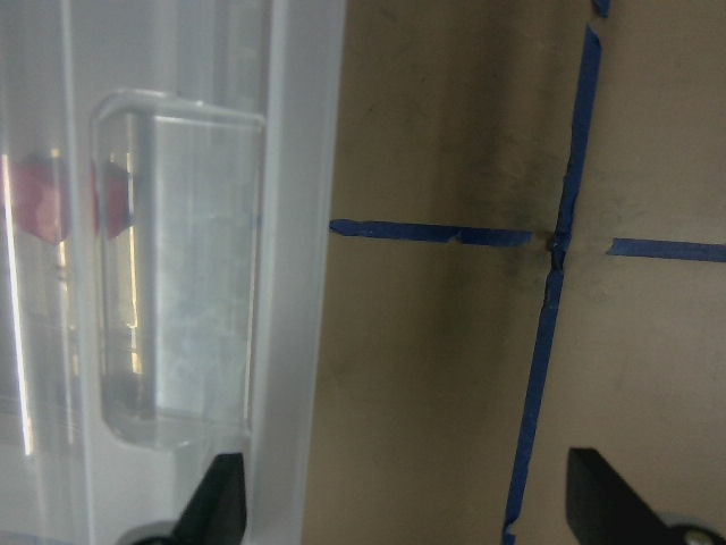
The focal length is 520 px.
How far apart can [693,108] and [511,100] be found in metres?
0.097

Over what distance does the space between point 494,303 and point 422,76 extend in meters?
0.136

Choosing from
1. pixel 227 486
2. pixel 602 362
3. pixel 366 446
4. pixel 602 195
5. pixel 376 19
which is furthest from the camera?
pixel 366 446

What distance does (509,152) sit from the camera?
11.38 inches

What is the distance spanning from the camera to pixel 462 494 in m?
0.350

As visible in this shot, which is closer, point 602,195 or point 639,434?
point 602,195

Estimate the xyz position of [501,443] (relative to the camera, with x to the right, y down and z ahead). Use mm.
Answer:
(85, 113, 338)

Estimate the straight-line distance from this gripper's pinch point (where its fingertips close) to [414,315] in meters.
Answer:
0.161

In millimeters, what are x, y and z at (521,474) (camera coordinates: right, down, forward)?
(99, 135, 344)

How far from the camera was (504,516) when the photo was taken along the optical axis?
1.159ft

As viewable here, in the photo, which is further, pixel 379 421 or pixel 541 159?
pixel 379 421

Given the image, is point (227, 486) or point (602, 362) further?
point (602, 362)

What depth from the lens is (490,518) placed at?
354 mm

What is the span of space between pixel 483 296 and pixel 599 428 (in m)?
0.117

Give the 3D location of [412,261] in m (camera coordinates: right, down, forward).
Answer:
(0.025, -0.004, 0.308)

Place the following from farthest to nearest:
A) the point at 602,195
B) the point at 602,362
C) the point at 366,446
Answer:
the point at 366,446
the point at 602,362
the point at 602,195

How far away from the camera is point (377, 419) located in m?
0.337

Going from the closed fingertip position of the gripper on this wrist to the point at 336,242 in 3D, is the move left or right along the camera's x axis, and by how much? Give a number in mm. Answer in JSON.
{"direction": "left", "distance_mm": 30}

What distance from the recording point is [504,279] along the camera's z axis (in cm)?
30.9

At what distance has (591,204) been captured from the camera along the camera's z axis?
295 mm

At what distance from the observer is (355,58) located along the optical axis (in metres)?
0.278

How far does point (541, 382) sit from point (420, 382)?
75 millimetres

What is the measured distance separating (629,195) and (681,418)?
149 mm

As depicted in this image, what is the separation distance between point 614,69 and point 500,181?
8.1 cm

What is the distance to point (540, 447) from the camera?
338 millimetres

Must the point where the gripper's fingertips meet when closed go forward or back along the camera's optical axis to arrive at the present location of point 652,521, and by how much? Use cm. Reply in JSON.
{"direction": "back", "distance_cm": 4.9}

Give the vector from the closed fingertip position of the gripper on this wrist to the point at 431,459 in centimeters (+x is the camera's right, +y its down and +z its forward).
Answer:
(3.0, 6.5, 18.4)
